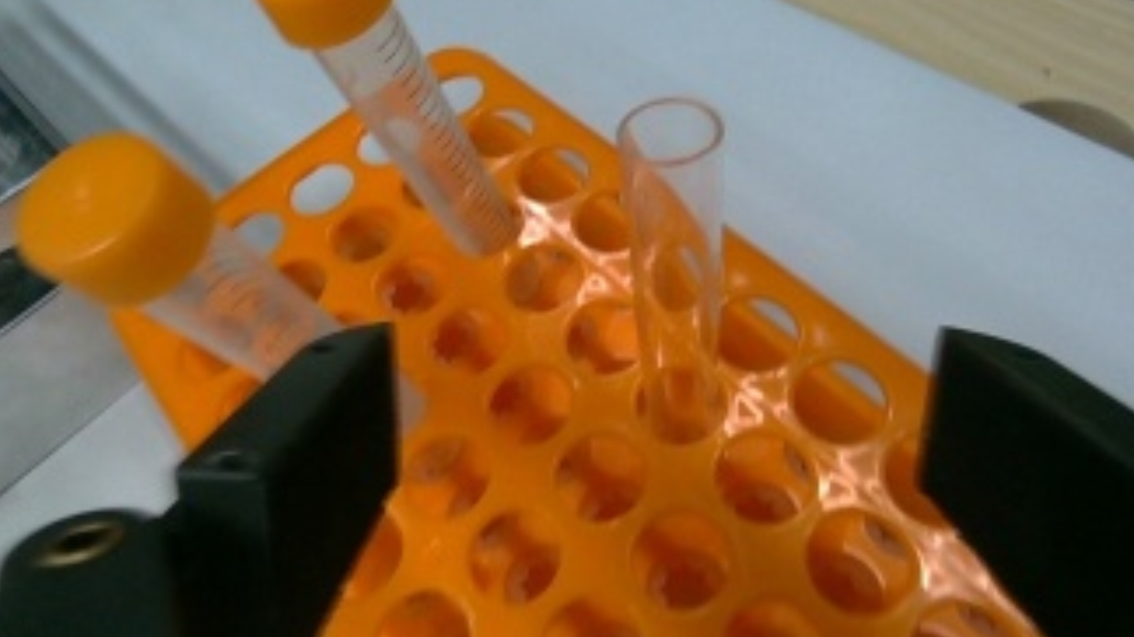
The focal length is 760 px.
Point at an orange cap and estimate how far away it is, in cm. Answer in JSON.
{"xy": [113, 208], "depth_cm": 9.1}
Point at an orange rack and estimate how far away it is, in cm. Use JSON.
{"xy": [614, 579], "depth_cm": 14.1}
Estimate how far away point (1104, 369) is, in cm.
19.5
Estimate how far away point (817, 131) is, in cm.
25.0
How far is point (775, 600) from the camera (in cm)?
13.5
